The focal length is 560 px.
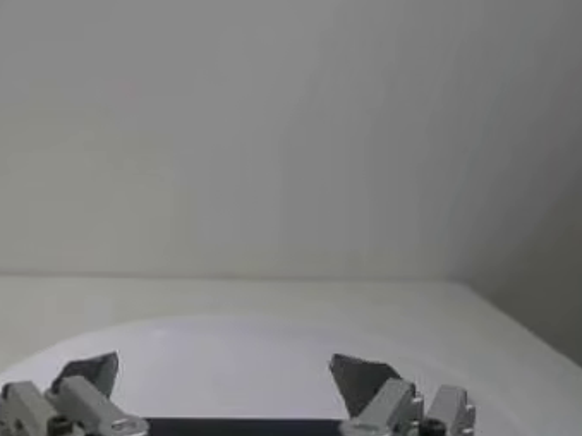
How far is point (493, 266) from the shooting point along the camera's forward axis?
27.53 inches

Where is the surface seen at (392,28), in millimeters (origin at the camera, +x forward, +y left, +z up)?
(623, -103, 200)

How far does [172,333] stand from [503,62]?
1.508 ft

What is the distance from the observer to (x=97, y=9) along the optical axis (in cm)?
58.2

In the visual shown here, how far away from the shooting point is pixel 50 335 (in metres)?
0.468

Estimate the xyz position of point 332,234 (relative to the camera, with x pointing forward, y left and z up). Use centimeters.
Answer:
(66.3, -4.4, -1.9)

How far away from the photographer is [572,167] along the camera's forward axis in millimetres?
686

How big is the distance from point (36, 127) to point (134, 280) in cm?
20.5

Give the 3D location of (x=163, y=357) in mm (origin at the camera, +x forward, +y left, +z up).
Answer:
(424, 99, -109)

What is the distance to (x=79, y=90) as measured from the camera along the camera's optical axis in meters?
0.596

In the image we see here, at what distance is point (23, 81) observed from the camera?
0.588 m

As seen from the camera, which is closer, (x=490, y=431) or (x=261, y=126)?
(x=490, y=431)

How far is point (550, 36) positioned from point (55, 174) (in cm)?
55.6

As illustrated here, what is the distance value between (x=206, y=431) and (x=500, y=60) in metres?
0.592

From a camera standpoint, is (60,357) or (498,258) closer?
(60,357)

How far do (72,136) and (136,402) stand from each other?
1.147 ft

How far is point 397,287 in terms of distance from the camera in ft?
2.184

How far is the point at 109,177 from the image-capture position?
2.019 feet

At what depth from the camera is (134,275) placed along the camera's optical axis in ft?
2.099

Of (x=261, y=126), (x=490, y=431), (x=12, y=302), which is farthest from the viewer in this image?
(x=261, y=126)

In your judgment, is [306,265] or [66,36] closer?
[66,36]

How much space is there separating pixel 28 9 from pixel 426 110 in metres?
0.447

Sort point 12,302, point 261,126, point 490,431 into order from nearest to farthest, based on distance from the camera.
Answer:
point 490,431, point 12,302, point 261,126
